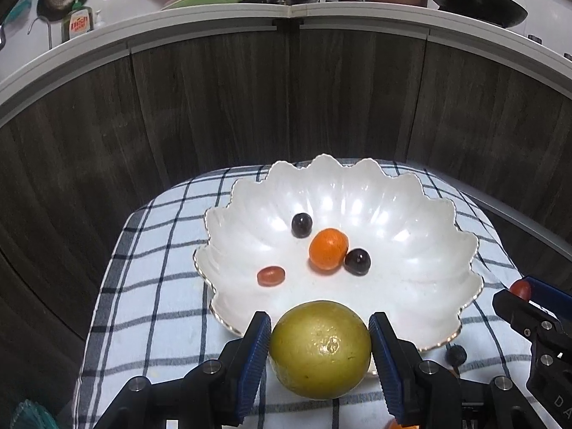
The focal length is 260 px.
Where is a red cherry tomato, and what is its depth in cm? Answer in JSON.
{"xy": [270, 276], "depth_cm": 26.4}
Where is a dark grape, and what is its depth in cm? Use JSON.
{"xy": [455, 354], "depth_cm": 21.3}
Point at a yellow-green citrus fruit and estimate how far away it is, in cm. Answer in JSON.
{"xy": [322, 349], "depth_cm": 9.6}
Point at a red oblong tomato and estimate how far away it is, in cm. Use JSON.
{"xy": [520, 289], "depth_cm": 13.9}
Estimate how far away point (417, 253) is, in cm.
30.1
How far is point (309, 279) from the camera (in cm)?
27.9
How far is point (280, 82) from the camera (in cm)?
62.9
